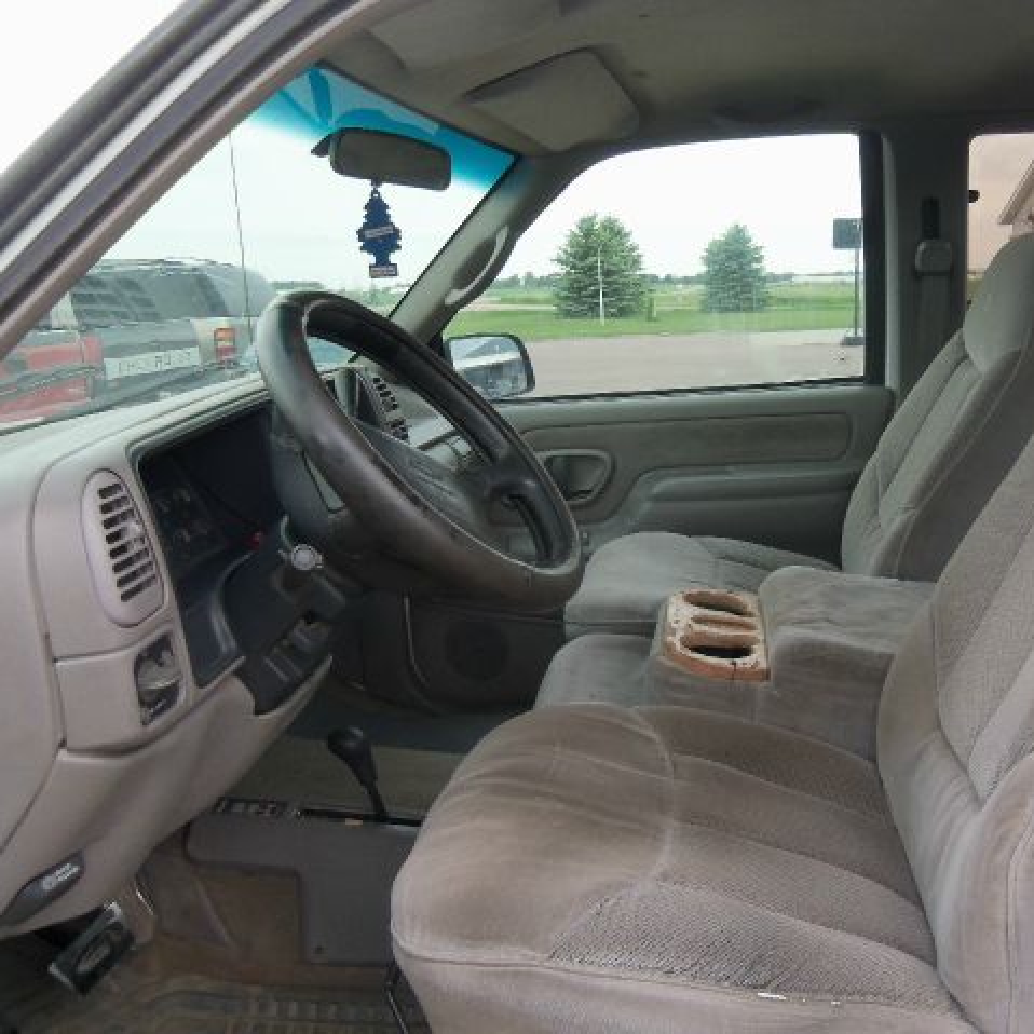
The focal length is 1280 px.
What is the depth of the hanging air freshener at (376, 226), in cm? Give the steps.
Opposite edges: (373, 184), (384, 278)
Real size ≈ 19.7 cm
Size in the image = √((384 - 373)² + (278 - 184)²) = 95 px
Depth = focal length × real size / size in the image = 1280 × 19.7 / 95 = 265.4 cm
